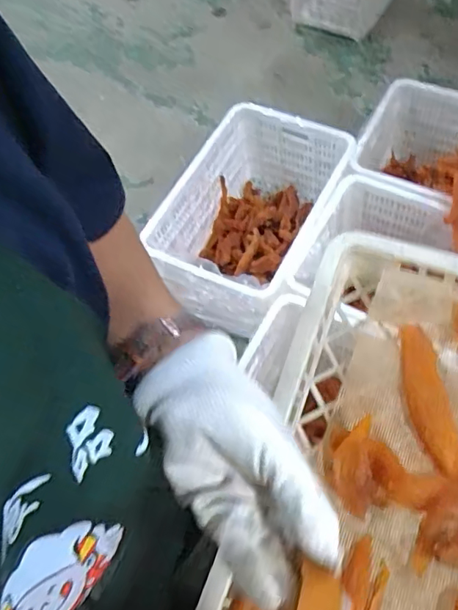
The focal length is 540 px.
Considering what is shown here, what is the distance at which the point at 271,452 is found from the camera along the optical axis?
28.7 cm

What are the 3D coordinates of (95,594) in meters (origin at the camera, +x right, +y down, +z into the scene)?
(-0.080, 0.175, 0.327)

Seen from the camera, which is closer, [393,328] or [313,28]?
[393,328]

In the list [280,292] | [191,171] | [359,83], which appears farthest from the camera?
[359,83]

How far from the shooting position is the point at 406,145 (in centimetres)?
152.9

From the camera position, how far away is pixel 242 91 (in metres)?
2.002

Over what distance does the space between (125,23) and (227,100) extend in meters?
0.650

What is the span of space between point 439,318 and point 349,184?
92.0 cm

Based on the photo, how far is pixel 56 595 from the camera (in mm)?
278

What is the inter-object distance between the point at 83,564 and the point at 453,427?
0.301 m

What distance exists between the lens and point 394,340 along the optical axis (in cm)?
46.9

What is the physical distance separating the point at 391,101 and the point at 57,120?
135.8cm

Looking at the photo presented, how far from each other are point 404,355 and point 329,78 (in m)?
1.632

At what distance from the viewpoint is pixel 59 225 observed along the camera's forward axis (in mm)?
283

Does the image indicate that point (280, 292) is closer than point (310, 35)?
Yes

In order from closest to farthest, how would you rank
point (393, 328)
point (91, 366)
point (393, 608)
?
point (91, 366)
point (393, 608)
point (393, 328)

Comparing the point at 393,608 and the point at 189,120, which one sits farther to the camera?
the point at 189,120

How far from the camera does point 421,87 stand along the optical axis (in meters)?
1.428

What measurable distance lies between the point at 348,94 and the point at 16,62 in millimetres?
1720

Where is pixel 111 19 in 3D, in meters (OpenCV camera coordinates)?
(-0.451, -1.111, 2.170)

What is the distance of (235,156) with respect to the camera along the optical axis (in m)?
1.530

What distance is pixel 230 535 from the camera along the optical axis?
29.0cm

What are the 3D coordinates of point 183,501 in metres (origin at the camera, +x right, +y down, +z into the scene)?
(-0.026, 0.115, 0.314)
